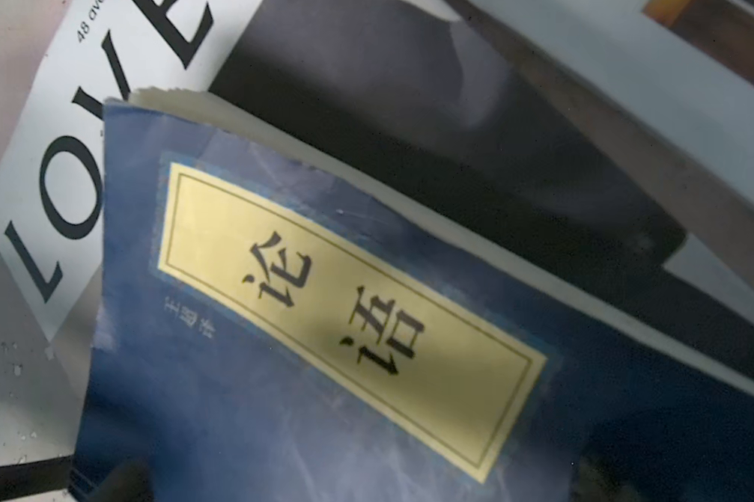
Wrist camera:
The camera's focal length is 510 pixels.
width of the yellow label: 3 cm
real length of the yellow label: 9 cm
sensor-to-yellow label distance: 10 cm
